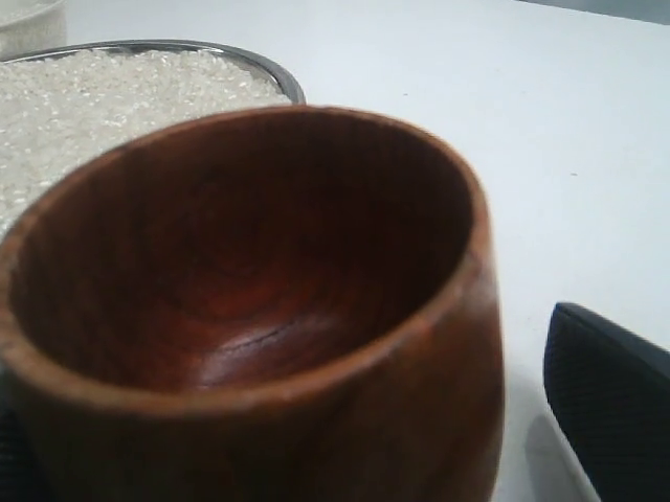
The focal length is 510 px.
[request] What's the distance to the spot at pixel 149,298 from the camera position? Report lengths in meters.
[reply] 0.110 meters, roughly.
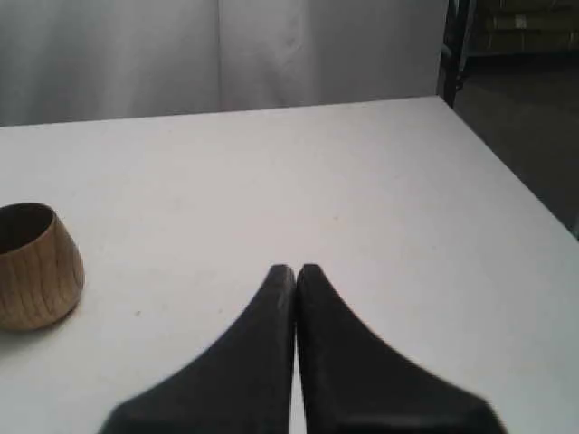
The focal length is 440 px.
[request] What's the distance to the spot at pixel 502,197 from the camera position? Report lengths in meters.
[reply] 0.474 meters, roughly.
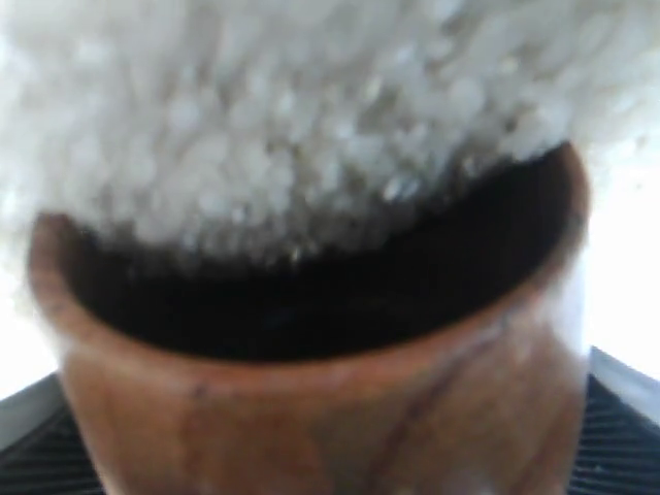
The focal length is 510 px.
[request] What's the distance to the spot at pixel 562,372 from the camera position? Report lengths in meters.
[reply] 0.071 meters, roughly.
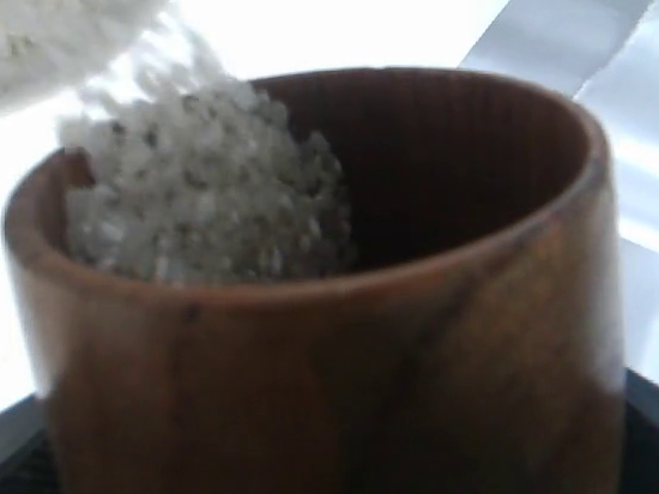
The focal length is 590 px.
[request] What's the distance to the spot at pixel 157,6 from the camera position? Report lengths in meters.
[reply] 0.158 meters, roughly.
